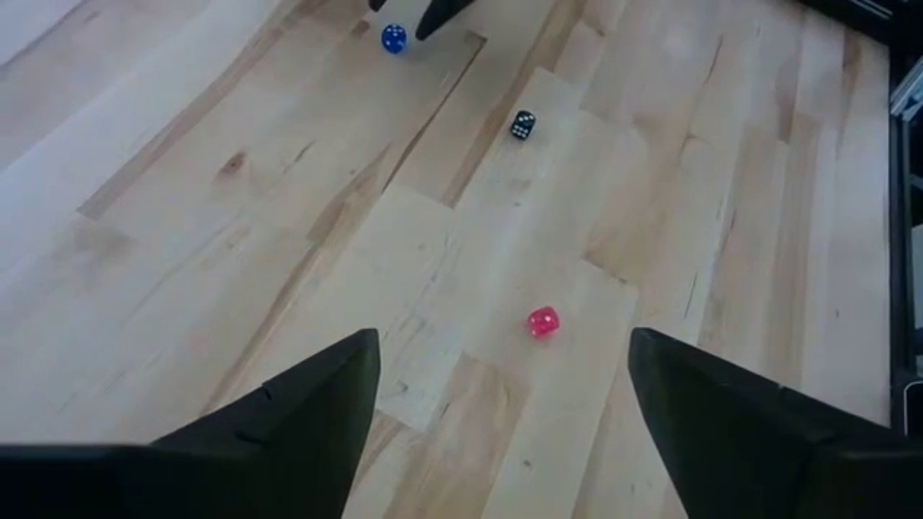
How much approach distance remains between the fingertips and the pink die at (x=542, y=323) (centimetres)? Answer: 14.1 centimeters
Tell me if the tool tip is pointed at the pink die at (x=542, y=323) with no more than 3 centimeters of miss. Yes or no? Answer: no
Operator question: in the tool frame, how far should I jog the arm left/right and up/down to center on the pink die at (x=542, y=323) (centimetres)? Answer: right by 3.3 centimeters, down by 6.7 centimeters
